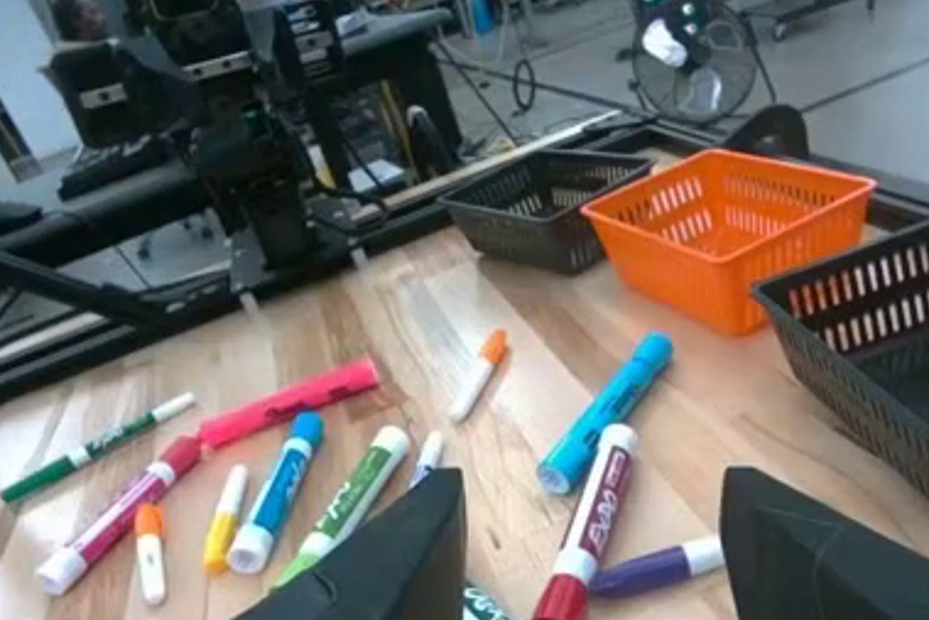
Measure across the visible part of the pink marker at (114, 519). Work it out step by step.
Physical size ≈ 11.5 cm
Edges: (43, 587), (197, 443)
Size in the image = √((197 − 43)² + (587 − 443)²) = 211 px
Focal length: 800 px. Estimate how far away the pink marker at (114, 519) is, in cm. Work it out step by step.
Distance = focal length × physical size / size in the image = 800 × 11.5 / 211 = 43.6 cm
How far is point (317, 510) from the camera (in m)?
0.413
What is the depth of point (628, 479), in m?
0.365
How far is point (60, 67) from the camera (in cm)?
49.3
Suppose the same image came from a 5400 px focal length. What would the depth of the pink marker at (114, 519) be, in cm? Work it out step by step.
Distance = focal length × physical size / size in the image = 5400 × 11.5 / 211 = 294.3 cm
